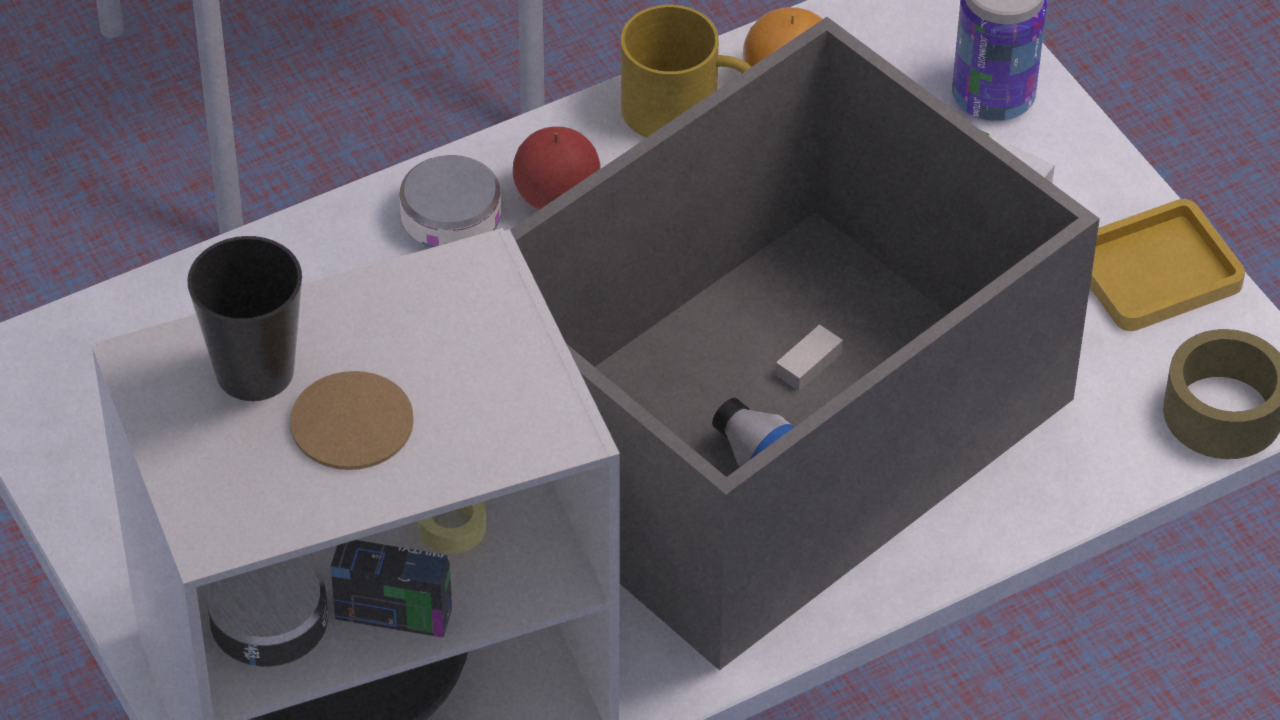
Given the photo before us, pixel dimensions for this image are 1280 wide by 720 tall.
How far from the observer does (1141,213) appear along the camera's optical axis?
3255mm

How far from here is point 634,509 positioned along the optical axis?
292.9cm

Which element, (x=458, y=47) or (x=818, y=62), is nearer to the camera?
(x=818, y=62)

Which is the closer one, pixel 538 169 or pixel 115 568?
pixel 115 568

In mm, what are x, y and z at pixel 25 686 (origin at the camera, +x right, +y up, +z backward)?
(-639, -340, -4005)

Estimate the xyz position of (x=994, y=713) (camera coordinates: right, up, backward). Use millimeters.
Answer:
(367, -366, -3990)

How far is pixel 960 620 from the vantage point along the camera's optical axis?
4.066 metres

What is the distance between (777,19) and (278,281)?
77.8cm

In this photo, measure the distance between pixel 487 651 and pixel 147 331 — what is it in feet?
1.349

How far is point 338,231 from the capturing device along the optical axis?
3.259 m

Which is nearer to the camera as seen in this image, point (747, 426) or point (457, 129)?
point (747, 426)

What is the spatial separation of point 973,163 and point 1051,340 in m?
0.153

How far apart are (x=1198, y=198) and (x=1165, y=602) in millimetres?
588

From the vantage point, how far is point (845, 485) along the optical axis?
9.626 ft

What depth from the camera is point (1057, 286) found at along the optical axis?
2995 millimetres

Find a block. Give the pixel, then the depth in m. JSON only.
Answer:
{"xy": [809, 357], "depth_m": 3.147}

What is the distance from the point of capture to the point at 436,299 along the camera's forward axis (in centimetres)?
275.5

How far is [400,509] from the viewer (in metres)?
2.632
